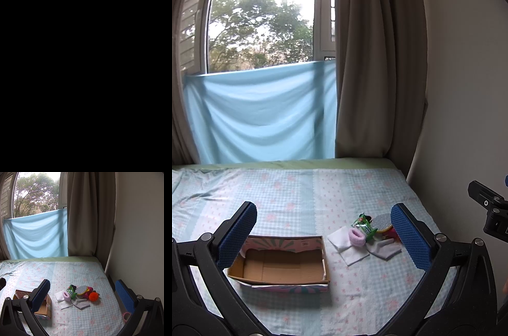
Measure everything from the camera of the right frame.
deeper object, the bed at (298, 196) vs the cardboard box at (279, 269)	the bed
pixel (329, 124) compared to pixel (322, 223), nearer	pixel (322, 223)
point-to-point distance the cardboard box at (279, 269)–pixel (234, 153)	42 inches
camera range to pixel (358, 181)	35 inches
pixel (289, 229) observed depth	24 inches
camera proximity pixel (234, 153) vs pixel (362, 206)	pixel (362, 206)
